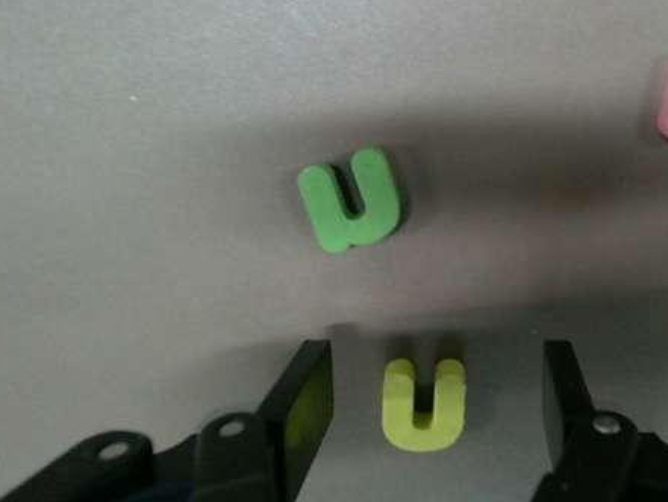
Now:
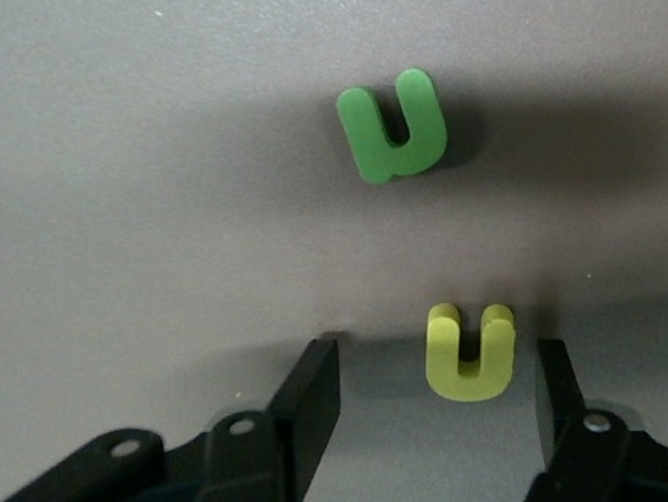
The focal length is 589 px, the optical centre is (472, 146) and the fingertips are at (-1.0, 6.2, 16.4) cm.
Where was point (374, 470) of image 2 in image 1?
out of view
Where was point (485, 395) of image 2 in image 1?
[438, 445]
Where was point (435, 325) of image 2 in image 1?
[390, 380]
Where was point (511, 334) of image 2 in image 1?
[461, 388]
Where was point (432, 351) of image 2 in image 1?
[388, 405]
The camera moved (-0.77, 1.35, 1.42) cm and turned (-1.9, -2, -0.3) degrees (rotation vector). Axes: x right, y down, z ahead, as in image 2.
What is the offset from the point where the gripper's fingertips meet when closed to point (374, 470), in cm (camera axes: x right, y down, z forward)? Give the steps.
Match in image 1: out of view, so can't triangulate
Depth by eye ≈ 16.5 cm
Right of the camera = (x − centre x) × depth / focal length = (374 − 472) × 16.5 / 589 = -2.7 cm
Down from the camera = (y − centre y) × depth / focal length = (470 − 146) × 16.5 / 589 = 9.1 cm
Offset = (right, down, depth) − fingertips = (-2.7, 9.1, 16.5) − (-1.0, 6.2, 16.4) = (-1.7, 2.9, 0.1) cm
Is that point where the fingertips would close? no
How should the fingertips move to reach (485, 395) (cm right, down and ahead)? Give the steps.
Match in image 1: (438, 445)
Lens distortion: small
With the camera's turn undone = (438, 445) rotated by (1.9, 2, 0.3) degrees = (457, 420)
Disparity in x = 457 − 485 = -28 px
Pixels from centre = 457 − 472 = -15 px
Depth = (focal length × move right − pixels from centre × move ahead) / disparity = (589 × (-0.77) − (-15) × 1.42) / (-28) = (-453.53 − (-21.3)) / (-28) = -432.23 / (-28) = 15.4 cm
Right of the camera = (x − centre x) × depth / focal length = (485 − 472) × 15.4 / 589 = 0.3 cm
Down from the camera = (y − centre y) × depth / focal length = (395 − 146) × 15.4 / 589 = 6.5 cm
Offset = (right, down, depth) − fingertips = (0.3, 6.5, 15.4) − (-1.0, 6.2, 16.4) = (1.3, 0.3, -1.0) cm
Is that point where the fingertips would close? yes
